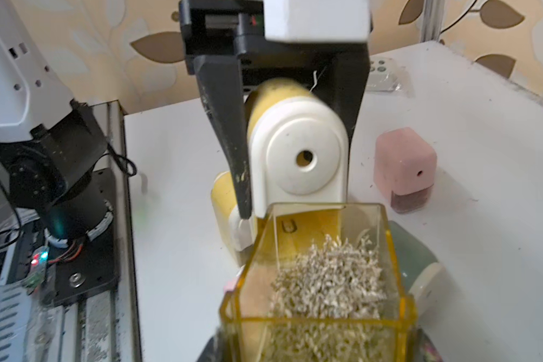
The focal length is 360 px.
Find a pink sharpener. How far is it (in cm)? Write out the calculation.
Position in the image: (405, 156)
Edges: (374, 169), (435, 169)
Size in the image = 435 - 374 = 61 px
Actual size ~ 7.4 cm
Distance = focal length * actual size / size in the image = 360 * 7.4 / 61 = 43.7 cm
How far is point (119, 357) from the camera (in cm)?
34.2
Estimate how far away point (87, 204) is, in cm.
41.7
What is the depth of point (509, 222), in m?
0.445
